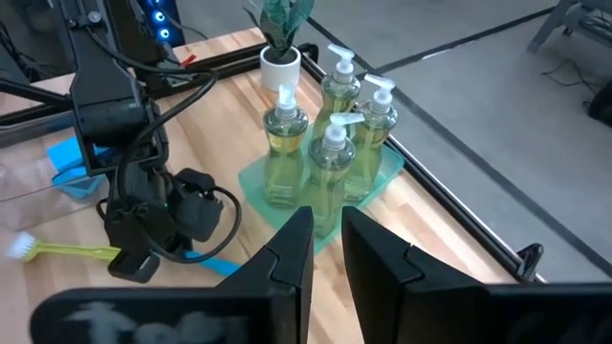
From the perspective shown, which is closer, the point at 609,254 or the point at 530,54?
the point at 609,254

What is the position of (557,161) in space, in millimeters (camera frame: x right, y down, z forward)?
(1484, -49, 1806)

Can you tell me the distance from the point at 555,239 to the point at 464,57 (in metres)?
1.54

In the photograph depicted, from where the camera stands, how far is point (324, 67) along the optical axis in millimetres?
2249

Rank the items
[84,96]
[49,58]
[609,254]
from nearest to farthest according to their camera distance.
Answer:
[84,96] < [609,254] < [49,58]

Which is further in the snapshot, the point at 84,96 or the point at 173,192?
the point at 173,192

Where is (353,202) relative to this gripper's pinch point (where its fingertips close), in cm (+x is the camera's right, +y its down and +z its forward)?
(7.6, 3.9, 44.1)

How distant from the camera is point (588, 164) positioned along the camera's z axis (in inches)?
71.14

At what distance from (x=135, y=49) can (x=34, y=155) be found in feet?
0.95

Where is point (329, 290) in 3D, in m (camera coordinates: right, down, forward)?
(0.039, 0.189, 0.483)

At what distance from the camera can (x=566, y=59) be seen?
8.160 feet

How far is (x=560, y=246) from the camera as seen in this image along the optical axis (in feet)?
4.84

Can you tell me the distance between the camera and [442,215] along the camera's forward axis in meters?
0.58

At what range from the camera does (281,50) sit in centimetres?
69.2

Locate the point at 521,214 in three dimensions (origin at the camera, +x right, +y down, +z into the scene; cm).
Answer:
(110.7, 23.0, 156.9)

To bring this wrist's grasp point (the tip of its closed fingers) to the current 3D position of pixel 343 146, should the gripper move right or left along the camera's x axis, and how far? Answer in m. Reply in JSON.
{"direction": "right", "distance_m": 0.038}

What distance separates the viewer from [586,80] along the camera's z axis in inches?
91.38

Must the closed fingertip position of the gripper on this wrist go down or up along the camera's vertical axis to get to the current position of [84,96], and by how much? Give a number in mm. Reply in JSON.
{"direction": "up", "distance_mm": 91}

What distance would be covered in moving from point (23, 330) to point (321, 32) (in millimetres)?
2560

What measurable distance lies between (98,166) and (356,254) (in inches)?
12.69

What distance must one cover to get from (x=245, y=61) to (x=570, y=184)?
1898mm

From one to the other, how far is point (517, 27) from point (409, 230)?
317.7cm

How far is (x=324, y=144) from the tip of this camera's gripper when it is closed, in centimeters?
28.7

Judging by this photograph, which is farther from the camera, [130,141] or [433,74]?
[433,74]

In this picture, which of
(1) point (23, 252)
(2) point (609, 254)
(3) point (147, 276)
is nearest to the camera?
(3) point (147, 276)

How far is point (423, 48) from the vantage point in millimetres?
2486

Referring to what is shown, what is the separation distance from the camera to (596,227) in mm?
1556
